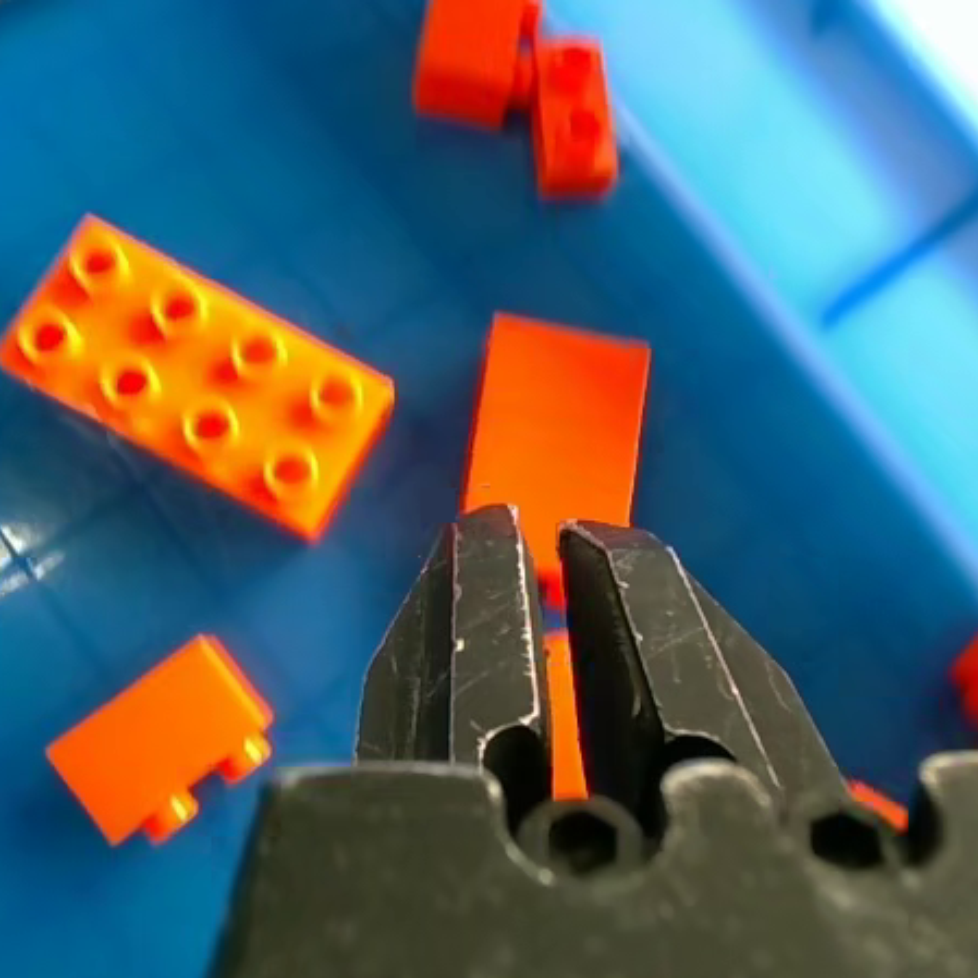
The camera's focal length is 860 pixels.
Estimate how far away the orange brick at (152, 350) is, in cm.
14.3
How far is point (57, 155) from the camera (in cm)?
16.6
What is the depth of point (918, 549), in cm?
17.2
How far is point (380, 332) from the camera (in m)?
0.166
